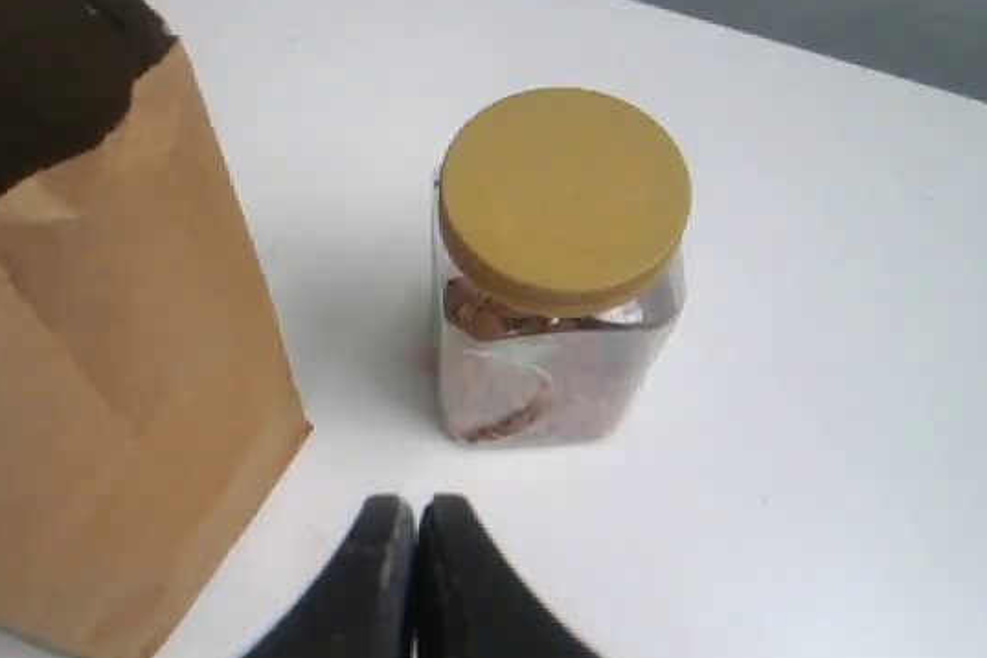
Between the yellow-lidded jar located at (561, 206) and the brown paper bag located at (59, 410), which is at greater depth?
The yellow-lidded jar.

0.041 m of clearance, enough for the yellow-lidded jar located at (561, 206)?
No.

